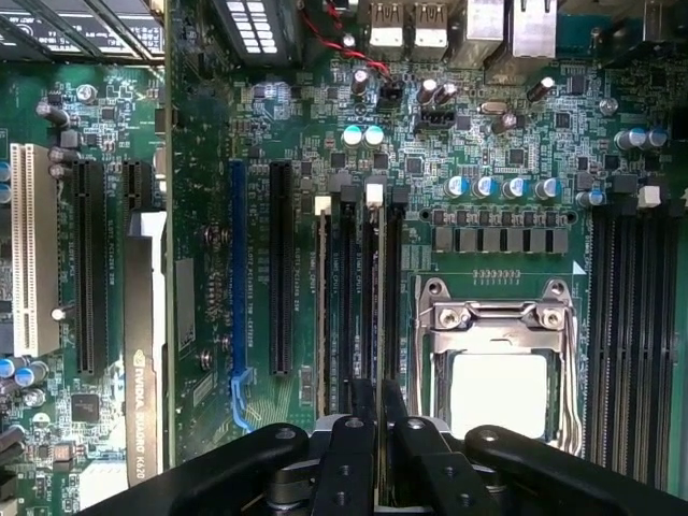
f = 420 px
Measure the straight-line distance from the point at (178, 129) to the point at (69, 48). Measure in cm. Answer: 9.6 cm
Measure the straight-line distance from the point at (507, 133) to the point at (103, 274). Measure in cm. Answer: 18.8 cm
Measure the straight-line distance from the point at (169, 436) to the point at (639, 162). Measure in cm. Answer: 21.8 cm
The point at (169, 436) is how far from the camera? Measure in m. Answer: 0.117 m
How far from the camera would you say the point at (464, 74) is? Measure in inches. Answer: 7.3 in
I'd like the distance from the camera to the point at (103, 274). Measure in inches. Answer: 7.2 in
